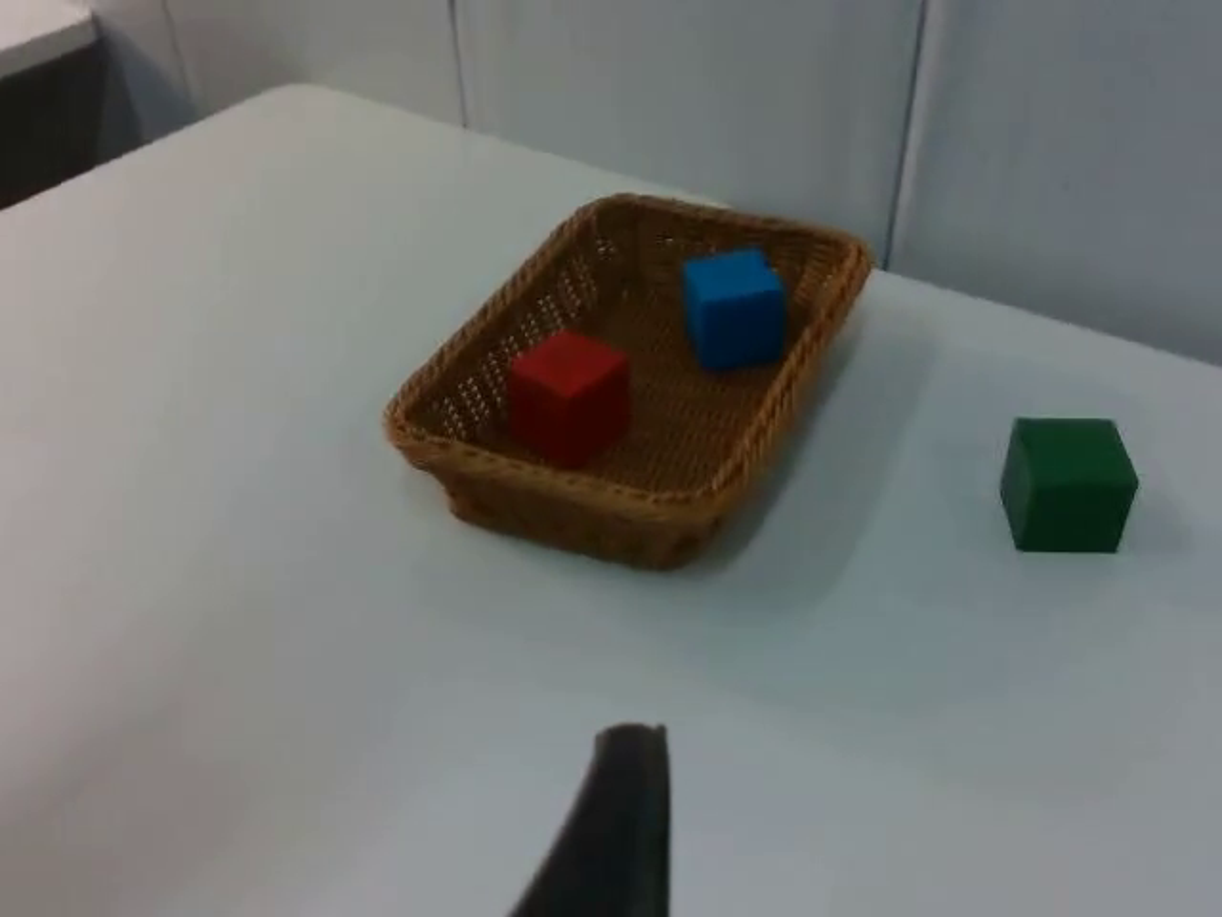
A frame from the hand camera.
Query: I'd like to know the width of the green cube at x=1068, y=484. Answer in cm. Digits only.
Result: 6.9
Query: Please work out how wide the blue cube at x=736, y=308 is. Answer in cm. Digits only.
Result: 6.2
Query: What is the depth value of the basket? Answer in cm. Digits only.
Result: 57.2
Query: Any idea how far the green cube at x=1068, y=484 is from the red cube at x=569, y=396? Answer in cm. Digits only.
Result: 24.8
